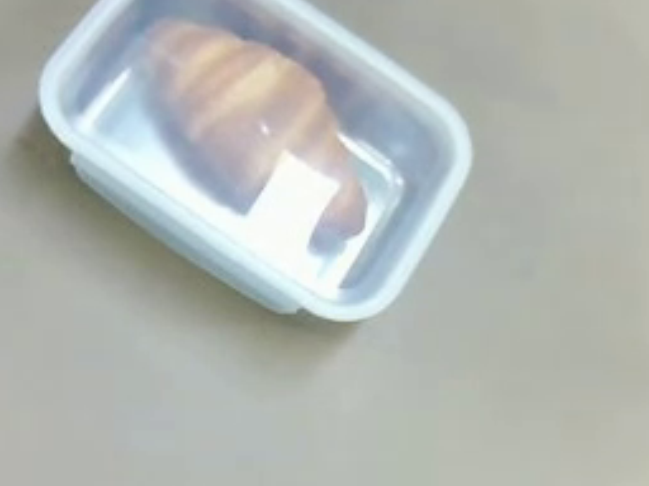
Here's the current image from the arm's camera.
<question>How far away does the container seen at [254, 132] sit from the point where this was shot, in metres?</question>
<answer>Close to 0.437m.</answer>
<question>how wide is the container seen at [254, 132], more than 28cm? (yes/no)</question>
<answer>no</answer>
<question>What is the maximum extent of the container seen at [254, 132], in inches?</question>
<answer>Maybe 7.7in.</answer>
